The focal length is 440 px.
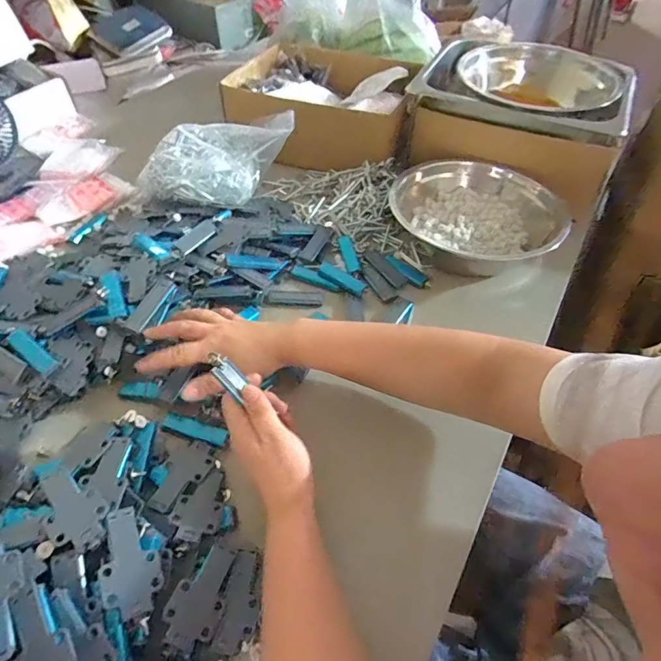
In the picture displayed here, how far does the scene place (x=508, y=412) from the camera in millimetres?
389

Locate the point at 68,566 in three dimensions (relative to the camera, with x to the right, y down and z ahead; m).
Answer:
(-0.202, 0.182, 0.338)

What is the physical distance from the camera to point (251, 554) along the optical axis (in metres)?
0.386

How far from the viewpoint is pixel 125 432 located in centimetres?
41.7

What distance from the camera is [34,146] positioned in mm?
850

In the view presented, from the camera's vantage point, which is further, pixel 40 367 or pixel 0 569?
pixel 40 367

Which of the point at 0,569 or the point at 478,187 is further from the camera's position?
the point at 478,187

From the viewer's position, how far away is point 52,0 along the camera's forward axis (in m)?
1.000

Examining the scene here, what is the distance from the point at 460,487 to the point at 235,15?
4.833 ft

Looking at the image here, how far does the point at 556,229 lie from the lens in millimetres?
671

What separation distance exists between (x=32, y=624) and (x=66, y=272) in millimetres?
432

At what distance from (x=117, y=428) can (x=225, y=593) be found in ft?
0.581

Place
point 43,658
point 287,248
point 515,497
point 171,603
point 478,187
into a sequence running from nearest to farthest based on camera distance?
point 43,658 → point 171,603 → point 515,497 → point 287,248 → point 478,187

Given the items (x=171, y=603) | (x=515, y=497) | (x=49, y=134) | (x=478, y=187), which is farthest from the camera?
(x=49, y=134)

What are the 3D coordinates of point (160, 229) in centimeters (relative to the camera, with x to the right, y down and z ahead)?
(-25.3, -15.1, 65.2)

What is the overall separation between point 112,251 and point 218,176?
0.202 metres

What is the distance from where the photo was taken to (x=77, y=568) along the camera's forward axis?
0.339m

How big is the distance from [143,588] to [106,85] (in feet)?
3.796

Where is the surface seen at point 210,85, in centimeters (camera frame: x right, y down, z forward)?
(-30.4, -62.0, 110.7)

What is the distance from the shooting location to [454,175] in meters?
0.725

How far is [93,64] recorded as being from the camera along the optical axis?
103.2 centimetres

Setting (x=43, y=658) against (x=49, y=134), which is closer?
(x=43, y=658)

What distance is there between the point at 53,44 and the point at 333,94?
29.06 inches
